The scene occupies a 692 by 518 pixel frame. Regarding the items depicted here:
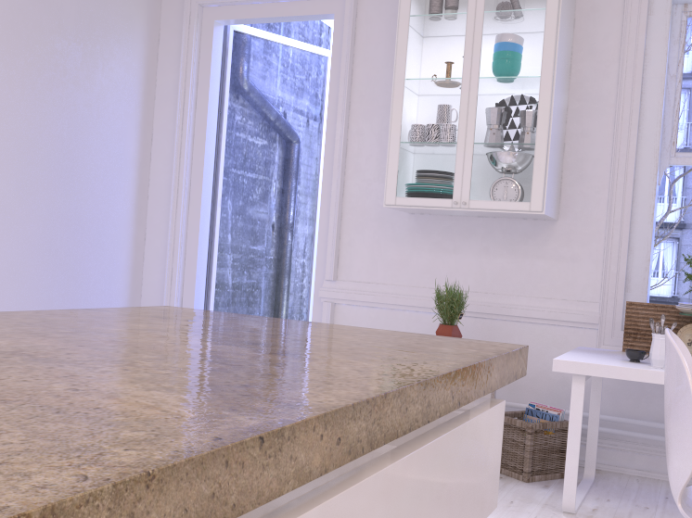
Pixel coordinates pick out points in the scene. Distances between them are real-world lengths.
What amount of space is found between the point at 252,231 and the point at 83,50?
5.21 feet

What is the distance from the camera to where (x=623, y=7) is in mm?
4168

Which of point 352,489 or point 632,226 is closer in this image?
point 352,489

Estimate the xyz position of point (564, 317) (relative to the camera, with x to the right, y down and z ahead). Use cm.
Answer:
(112, 30, 421)

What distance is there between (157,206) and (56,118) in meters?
0.94

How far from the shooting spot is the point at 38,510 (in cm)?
32

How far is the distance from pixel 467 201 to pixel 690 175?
12.8 ft

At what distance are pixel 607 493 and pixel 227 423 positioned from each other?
3.49m

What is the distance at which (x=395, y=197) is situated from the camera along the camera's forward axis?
4204 millimetres

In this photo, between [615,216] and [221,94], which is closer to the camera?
[615,216]

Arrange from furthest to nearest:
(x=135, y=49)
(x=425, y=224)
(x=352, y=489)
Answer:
1. (x=135, y=49)
2. (x=425, y=224)
3. (x=352, y=489)

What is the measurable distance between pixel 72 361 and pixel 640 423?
3.76 meters

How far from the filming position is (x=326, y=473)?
578 mm

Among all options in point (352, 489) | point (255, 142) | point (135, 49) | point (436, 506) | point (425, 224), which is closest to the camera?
point (352, 489)

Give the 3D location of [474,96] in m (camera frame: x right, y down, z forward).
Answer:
(0.63, -0.80, 4.05)

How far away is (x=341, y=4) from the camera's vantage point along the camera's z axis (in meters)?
4.85

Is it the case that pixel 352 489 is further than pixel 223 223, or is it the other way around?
pixel 223 223

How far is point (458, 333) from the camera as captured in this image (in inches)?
157

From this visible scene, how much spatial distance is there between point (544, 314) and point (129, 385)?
3.83 metres

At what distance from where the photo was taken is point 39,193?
4.45 m

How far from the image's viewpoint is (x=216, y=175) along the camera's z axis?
5.36 m

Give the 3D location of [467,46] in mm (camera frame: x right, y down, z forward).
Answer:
(596, -1045, 4076)

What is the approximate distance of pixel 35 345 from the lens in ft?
2.66
